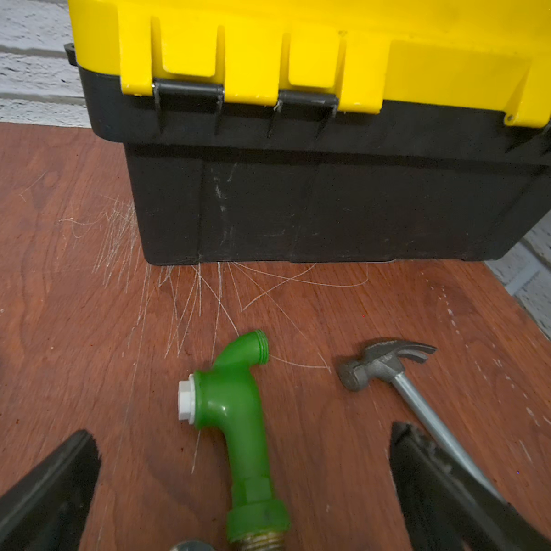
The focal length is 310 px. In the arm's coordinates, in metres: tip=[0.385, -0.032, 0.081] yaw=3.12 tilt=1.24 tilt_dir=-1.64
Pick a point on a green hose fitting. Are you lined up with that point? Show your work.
Green hose fitting: at (221, 402)
Going straight down, the gripper lands at: (234, 488)
Offset right in the picture: about -0.008 m
Offset up in the picture: about 0.031 m
Picture right, in the arm's axes = (cos(yaw), sin(yaw)) = (cos(3.12), sin(3.12)) = (-1.000, 0.022)
Picture up, in the arm's axes = (-sin(yaw), cos(yaw)) = (-0.022, -1.000)
Move = offset right * picture right + offset up * picture up = -0.008 * (-1.000, 0.022) + 0.031 * (-0.022, -1.000) = (0.007, -0.031) m
New position = tip + move = (0.385, -0.032) + (0.007, -0.031) = (0.392, -0.063) m
Distance to move = sqrt(0.007^2 + (-0.031)^2) = 0.032 m
Lined up (within 0.02 m)? 0.032 >= 0.02, so no
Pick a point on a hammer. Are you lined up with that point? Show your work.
Hammer: at (379, 364)
Going straight down, the gripper lands at: (234, 488)
Offset right in the picture: about 0.086 m
Offset up in the picture: about 0.062 m
Picture right, in the arm's axes = (cos(yaw), sin(yaw)) = (cos(3.12), sin(3.12)) = (-1.000, 0.022)
Picture up, in the arm's axes = (-sin(yaw), cos(yaw)) = (-0.022, -1.000)
Move = offset right * picture right + offset up * picture up = 0.086 * (-1.000, 0.022) + 0.062 * (-0.022, -1.000) = (-0.087, -0.060) m
New position = tip + move = (0.385, -0.032) + (-0.087, -0.060) = (0.298, -0.092) m
Distance to move = sqrt((-0.087)^2 + (-0.060)^2) = 0.106 m
Lined up (within 0.02 m)? 0.106 >= 0.02, so no
